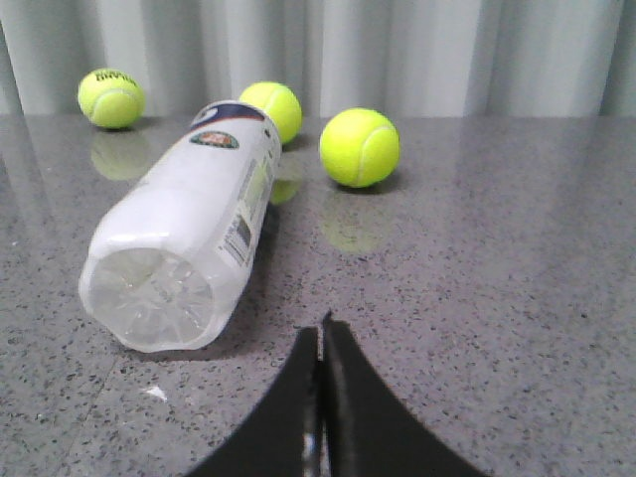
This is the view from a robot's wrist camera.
The depth of the can is 211 millimeters.
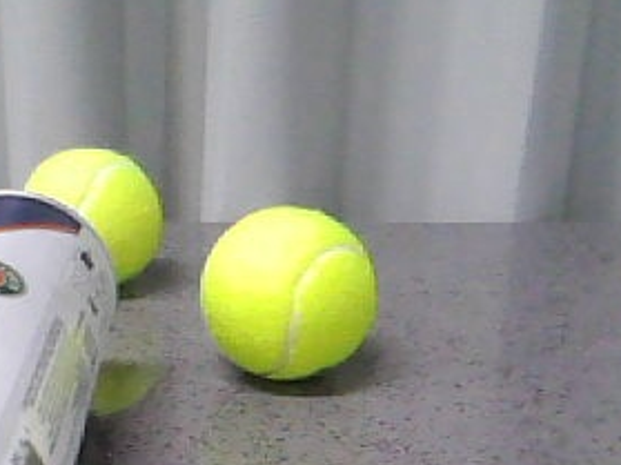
The depth of the ball is 391 millimeters.
